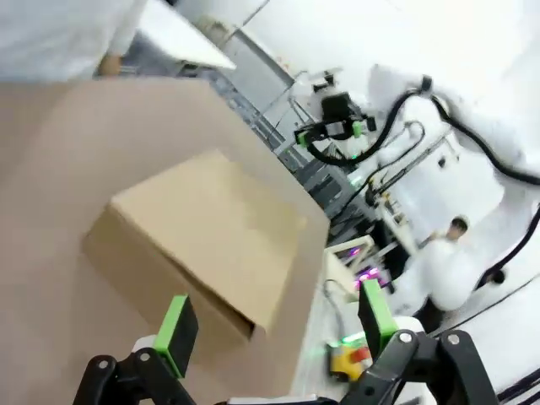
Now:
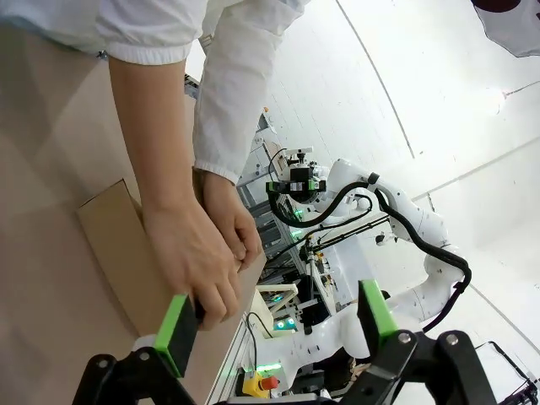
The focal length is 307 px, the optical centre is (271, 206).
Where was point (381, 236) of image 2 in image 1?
[443, 161]
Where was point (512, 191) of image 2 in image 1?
out of view
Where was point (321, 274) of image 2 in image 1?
[393, 215]
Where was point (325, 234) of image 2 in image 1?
[386, 172]
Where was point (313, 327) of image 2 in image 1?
[395, 282]
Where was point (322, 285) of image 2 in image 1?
[397, 227]
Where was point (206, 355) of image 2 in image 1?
[276, 354]
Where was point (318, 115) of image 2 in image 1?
[343, 56]
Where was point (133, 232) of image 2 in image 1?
[138, 254]
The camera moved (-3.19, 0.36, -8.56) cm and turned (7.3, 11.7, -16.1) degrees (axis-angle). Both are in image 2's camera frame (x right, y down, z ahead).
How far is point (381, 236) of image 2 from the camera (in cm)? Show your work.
In image 1: (443, 161)
Lens distortion: too large to triangulate
Depth ≈ 288.0 cm
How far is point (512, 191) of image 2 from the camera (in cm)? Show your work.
In image 1: out of view, so can't triangulate
Depth ≈ 354.5 cm
